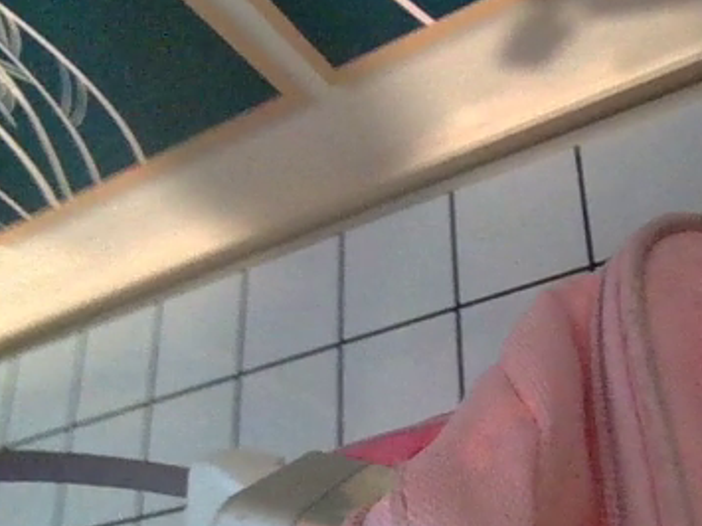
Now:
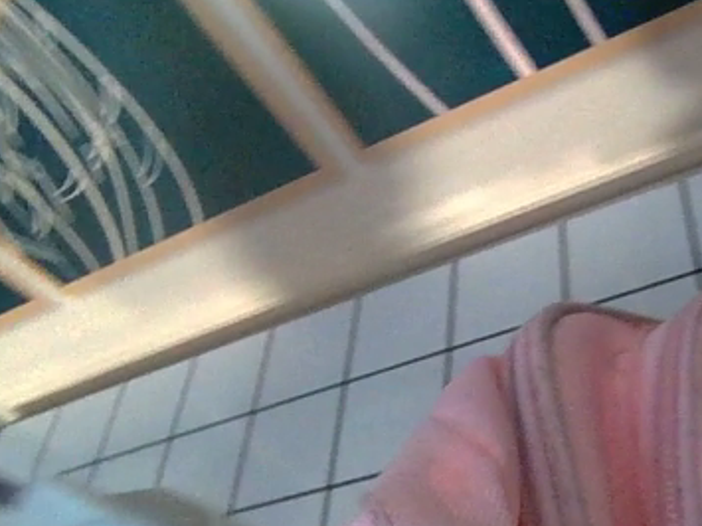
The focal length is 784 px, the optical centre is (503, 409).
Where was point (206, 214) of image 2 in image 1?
[148, 152]
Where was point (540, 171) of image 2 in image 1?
[548, 81]
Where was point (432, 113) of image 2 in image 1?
[416, 24]
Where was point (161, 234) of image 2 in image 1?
[97, 176]
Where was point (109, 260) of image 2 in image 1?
[39, 206]
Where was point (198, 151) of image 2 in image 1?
[130, 84]
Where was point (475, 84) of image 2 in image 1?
out of view
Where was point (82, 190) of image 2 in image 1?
out of view
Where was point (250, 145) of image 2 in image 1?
[193, 74]
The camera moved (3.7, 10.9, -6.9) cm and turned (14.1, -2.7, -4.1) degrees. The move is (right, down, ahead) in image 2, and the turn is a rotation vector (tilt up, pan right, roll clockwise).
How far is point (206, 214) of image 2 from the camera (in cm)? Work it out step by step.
In image 1: (148, 152)
Lens distortion: small
Without the rotation = (148, 152) rotated by (-14.1, 2.7, 4.1) degrees = (219, 335)
Parallax in y = 335 − 214 = 121 px
Pixels from centre = 335 − 409 = -74 px
Depth = (focal length × move down − pixels from centre × move ahead) ÷ parallax = (784 × 10.9 − (-74) × (-6.9)) ÷ 121 = (8545.6 − 510.6) ÷ 121 = 8035 ÷ 121 = 66.4 cm
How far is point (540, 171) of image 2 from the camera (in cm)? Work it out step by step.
In image 1: (548, 81)
Lens distortion: small
Without the rotation = (548, 81) rotated by (-14.1, 2.7, 4.1) degrees = (596, 294)
Parallax in y = 294 − 171 = 123 px
Pixels from centre = 294 − 409 = -115 px
Depth = (focal length × move down − pixels from centre × move ahead) ÷ parallax = (784 × 10.9 − (-115) × (-6.9)) ÷ 123 = (8545.6 − 793.5) ÷ 123 = 7752.1 ÷ 123 = 63.0 cm
